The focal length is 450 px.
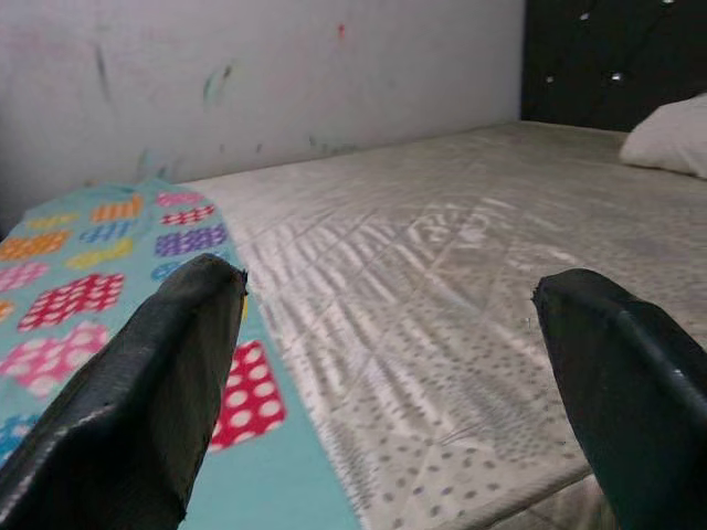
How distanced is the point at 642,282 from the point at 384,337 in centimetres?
32.7

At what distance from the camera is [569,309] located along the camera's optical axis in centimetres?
8.8

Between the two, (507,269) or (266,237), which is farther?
(266,237)

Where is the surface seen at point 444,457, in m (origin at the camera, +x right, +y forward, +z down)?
(0.070, 0.345, 0.153)

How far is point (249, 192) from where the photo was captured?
1.186 meters

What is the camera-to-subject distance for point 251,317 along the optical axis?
1.887 ft

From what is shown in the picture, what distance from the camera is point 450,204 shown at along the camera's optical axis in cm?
89.7

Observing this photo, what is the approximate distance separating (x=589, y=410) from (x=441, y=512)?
264 mm

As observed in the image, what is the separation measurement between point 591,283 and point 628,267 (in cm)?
58.1

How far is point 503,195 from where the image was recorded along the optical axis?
915 mm

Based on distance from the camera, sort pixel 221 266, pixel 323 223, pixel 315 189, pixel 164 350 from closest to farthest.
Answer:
pixel 164 350 < pixel 221 266 < pixel 323 223 < pixel 315 189

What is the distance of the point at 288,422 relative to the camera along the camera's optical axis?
1.304ft

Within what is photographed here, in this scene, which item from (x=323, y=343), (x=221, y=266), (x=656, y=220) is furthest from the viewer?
(x=656, y=220)

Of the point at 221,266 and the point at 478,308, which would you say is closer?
the point at 221,266

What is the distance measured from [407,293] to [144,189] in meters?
0.978

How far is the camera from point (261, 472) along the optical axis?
13.73 inches

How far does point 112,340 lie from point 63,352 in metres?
0.589

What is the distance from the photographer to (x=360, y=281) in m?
0.636

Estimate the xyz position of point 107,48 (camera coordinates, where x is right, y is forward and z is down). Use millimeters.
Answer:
(-694, 1257, -598)

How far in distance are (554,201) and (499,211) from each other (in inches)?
4.52

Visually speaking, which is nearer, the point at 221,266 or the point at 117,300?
the point at 221,266

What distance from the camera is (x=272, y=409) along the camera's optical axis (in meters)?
0.414

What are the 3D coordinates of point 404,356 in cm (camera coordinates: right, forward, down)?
(5.3, 46.6, 10.0)
